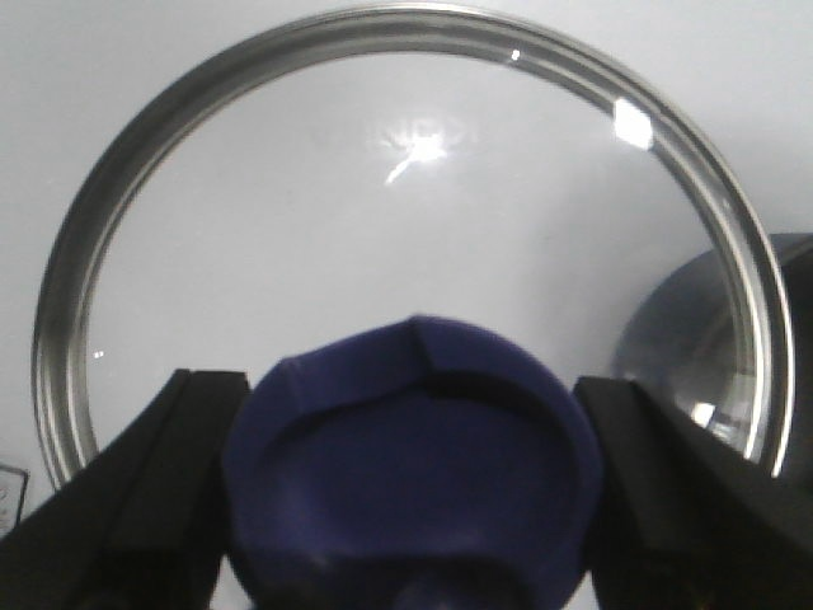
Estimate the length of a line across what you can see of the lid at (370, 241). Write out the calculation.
Physical span ≈ 17.9 cm
Edges: (55, 247), (762, 235)
Apparent span = √((762 - 55)² + (247 - 235)²) = 707 px
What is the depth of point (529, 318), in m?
0.303
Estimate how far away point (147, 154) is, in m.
0.158
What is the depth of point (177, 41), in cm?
30.0
